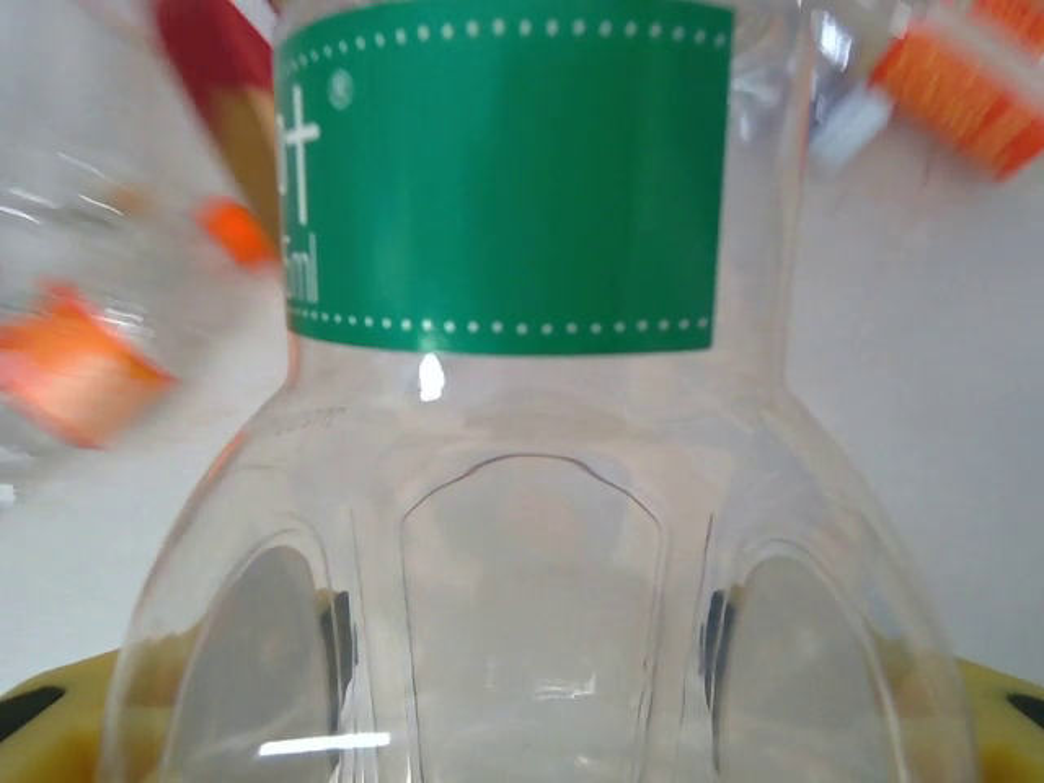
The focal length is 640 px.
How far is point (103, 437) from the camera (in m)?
0.262
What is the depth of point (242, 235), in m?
0.266
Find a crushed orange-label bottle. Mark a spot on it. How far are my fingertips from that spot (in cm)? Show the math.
Where the fingertips would meet: at (527, 620), depth ≈ 9.4 cm
Crushed orange-label bottle: at (74, 376), depth ≈ 23.9 cm
Ahead = object depth - fingertip depth = 23.9 - 9.4 = 14.5 cm
Right of the fingertips ≈ -16.9 cm
Down from the fingertips ≈ -3.9 cm
Distance = √(ahead² + right² + down²) = √(14.5² + (-16.9)² + (-3.9)²) = 22.6 cm
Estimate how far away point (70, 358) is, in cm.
23.8
